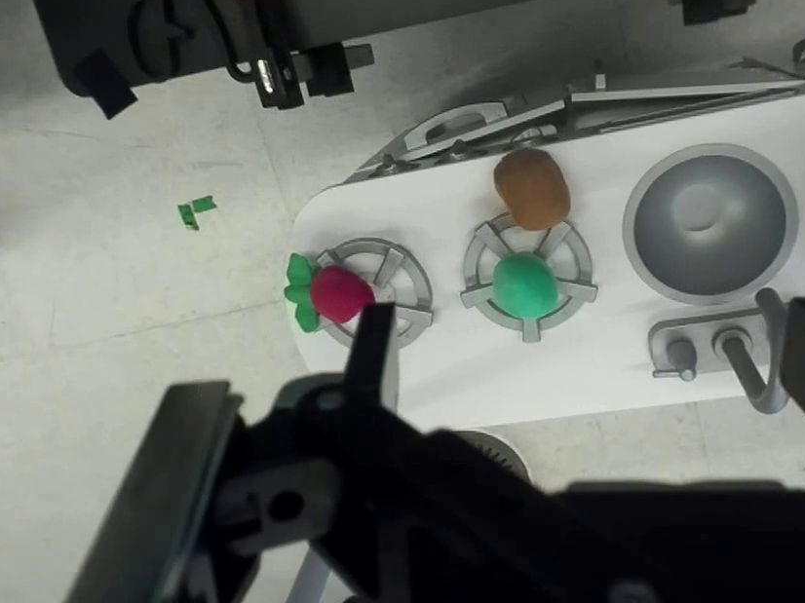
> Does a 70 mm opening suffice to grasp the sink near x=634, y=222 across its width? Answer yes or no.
No
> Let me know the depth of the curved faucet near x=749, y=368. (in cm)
Roughly 63.6 cm from the viewpoint.
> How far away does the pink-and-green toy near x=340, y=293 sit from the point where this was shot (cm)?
Depth: 72.3 cm.
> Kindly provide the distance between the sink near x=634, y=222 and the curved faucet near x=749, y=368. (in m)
approx 0.169 m
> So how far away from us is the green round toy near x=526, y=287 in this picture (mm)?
I'd say 653 mm.
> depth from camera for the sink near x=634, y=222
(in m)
Approximately 0.693 m.
